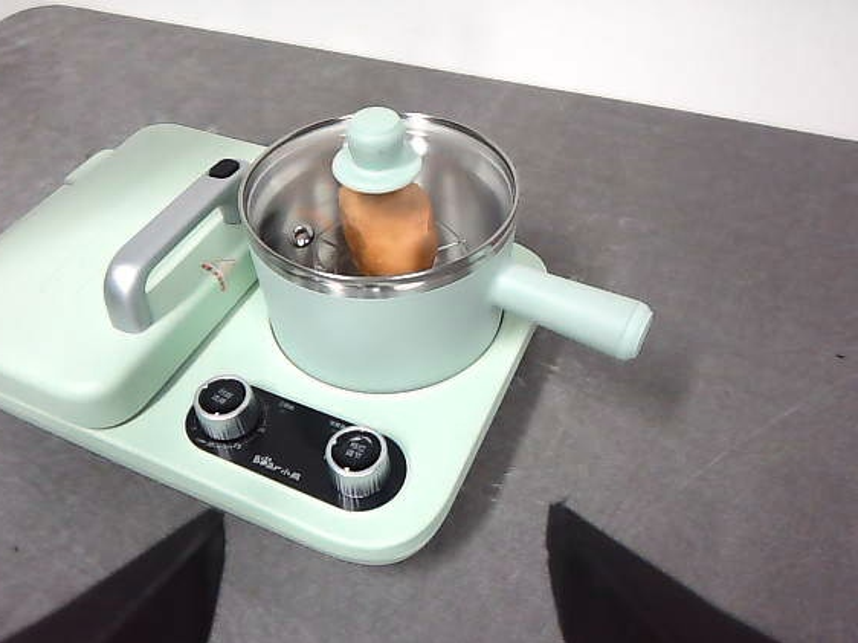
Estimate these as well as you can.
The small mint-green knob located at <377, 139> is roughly 42 millimetres across.
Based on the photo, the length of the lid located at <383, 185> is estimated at 154 millimetres.
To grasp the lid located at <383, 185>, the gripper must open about 102 millimetres.
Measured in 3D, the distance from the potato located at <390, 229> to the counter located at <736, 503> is 259 millimetres.
